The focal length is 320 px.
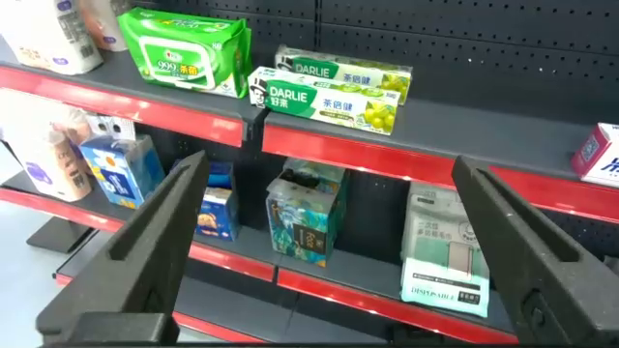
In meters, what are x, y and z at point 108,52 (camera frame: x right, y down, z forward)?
(-0.374, -0.240, 0.591)

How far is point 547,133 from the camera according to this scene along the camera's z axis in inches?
17.71

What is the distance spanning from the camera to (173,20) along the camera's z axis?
1.474ft

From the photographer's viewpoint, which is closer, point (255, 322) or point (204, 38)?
point (204, 38)

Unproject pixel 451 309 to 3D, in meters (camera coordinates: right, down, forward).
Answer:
(0.294, 0.266, 0.648)

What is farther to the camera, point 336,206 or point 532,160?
point 336,206

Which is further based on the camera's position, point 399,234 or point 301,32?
point 399,234

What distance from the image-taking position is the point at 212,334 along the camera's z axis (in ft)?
3.061

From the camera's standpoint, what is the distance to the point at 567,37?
0.525m

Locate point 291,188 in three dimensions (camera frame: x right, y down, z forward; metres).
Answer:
(-0.032, 0.015, 0.629)

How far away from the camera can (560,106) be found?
1.660 feet

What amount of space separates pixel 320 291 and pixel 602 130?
53.8 cm

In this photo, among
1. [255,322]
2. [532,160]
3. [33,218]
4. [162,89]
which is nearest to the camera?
[532,160]

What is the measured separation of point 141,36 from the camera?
0.448 m

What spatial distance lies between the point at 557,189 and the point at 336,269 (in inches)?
17.44

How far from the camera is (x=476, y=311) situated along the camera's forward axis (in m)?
0.633

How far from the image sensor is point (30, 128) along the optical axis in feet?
2.417

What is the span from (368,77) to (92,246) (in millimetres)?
1117

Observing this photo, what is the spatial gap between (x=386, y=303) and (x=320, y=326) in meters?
0.343

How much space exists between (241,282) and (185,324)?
0.648 feet

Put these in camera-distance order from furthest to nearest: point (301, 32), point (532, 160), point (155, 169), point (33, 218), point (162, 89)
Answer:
point (33, 218)
point (155, 169)
point (301, 32)
point (162, 89)
point (532, 160)

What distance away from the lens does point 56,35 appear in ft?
1.615

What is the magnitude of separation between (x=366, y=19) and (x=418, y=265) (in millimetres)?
497
